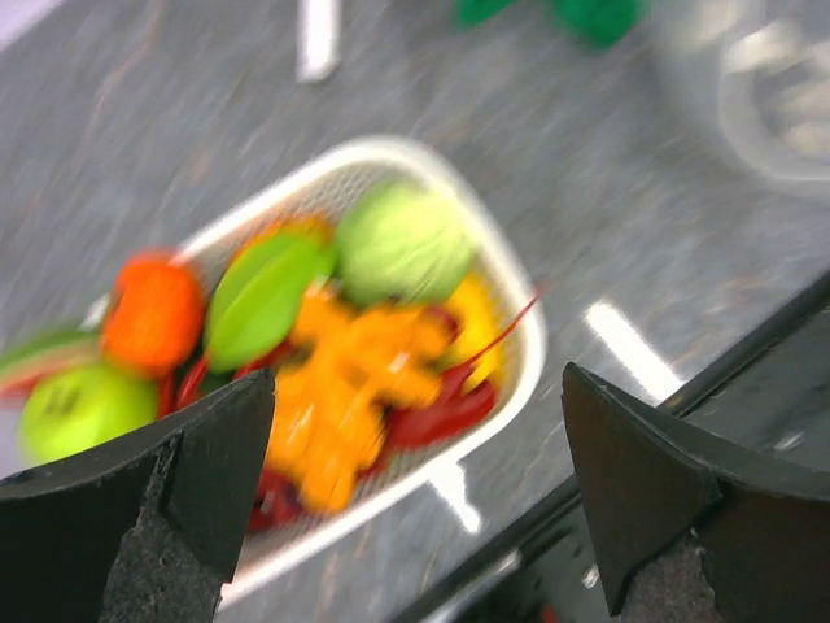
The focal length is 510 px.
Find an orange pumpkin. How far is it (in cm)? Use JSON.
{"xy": [153, 318], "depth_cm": 32.4}
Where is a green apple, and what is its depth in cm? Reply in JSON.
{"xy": [87, 405], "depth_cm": 31.5}
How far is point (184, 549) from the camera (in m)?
0.092
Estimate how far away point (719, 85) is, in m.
0.446
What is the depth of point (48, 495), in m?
0.061
